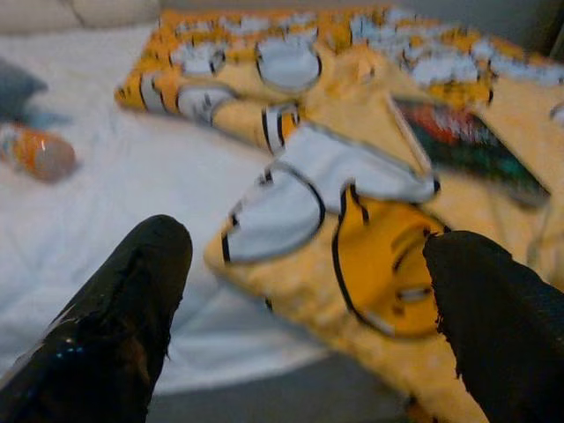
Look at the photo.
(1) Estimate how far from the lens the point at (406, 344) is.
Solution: 30.8 cm
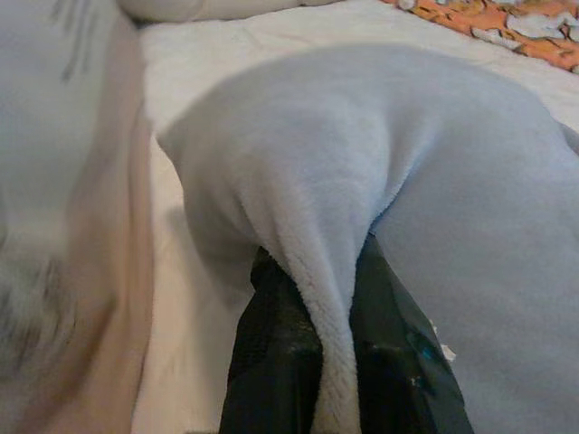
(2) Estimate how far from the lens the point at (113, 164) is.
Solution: 44.1 cm
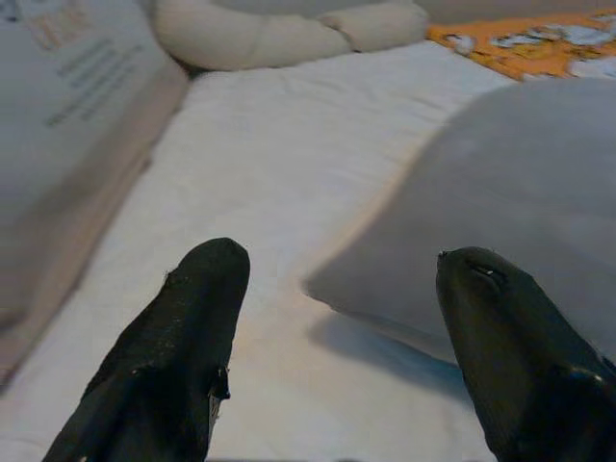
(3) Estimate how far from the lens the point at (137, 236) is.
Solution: 49.1 cm
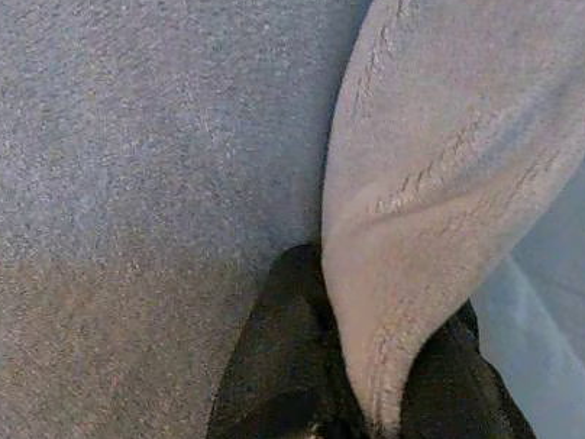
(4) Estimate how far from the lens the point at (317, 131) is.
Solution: 8.9 cm
